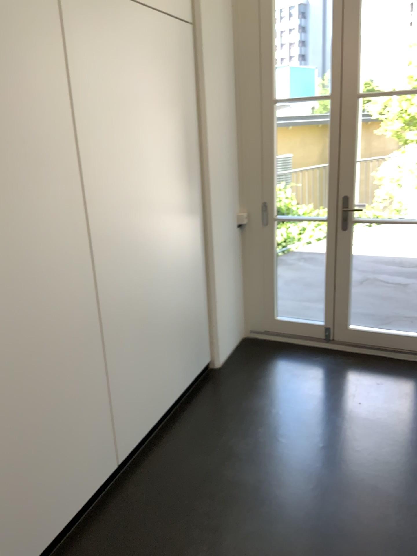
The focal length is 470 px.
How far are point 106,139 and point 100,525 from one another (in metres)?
1.63

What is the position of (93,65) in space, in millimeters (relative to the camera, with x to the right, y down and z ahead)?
(-455, -824, 1859)

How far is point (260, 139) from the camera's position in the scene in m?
3.22

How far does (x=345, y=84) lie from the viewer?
288 centimetres

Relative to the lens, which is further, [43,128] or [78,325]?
[78,325]

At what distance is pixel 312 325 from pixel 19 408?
7.73 ft

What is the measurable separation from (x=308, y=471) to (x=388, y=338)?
1376mm

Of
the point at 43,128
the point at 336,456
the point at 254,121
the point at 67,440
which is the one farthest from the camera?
the point at 254,121

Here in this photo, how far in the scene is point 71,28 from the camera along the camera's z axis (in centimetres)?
172

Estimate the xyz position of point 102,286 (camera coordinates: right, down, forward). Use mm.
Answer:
(-456, 64, 2016)

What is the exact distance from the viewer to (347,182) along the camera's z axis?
3066 mm

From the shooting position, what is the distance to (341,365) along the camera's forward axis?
318 cm

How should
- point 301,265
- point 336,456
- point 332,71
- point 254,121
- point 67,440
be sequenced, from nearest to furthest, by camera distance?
point 67,440, point 336,456, point 332,71, point 254,121, point 301,265

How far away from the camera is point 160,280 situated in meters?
2.51

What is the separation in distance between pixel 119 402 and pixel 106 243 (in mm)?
768

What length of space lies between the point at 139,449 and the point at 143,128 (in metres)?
1.61

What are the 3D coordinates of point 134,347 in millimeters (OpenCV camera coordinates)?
(-361, 375, 2312)

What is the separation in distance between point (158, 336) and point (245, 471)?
2.66 ft

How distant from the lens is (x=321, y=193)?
123 inches

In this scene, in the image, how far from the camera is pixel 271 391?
9.50 ft

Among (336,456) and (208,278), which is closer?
(336,456)

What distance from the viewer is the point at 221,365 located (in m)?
3.28

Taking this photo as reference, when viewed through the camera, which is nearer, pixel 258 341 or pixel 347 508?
pixel 347 508
